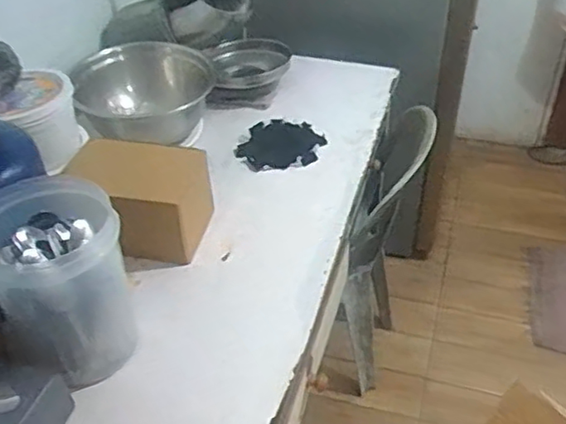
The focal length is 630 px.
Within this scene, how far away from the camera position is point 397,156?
57.42 inches

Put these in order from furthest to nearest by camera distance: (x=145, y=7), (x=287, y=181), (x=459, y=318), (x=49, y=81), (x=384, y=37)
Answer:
(x=459, y=318) > (x=384, y=37) > (x=145, y=7) > (x=287, y=181) > (x=49, y=81)

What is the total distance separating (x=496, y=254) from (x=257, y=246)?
1428mm

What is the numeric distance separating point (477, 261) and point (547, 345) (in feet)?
1.552

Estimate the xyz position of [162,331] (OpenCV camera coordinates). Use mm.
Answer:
(-175, 175, 927)

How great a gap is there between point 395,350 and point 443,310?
0.198m

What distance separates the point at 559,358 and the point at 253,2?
4.246 ft

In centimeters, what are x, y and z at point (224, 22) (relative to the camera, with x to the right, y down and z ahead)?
(-11.7, -38.5, 128.2)

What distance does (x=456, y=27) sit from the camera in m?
1.537

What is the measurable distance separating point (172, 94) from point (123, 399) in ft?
2.060

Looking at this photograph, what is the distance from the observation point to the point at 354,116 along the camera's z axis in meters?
1.398

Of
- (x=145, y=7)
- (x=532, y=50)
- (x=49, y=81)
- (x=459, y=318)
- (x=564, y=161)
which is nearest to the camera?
(x=49, y=81)

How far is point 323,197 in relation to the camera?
3.701ft

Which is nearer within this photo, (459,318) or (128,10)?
(128,10)

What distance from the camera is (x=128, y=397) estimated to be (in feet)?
2.786

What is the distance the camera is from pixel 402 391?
1.741 m

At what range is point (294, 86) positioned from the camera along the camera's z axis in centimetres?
135.7

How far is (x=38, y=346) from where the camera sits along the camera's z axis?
77.8 cm

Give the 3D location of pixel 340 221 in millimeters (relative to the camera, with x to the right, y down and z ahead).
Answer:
(98, 16, 1062)

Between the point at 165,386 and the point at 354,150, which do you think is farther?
the point at 354,150

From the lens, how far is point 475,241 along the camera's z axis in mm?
2246

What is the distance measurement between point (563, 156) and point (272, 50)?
5.065 feet
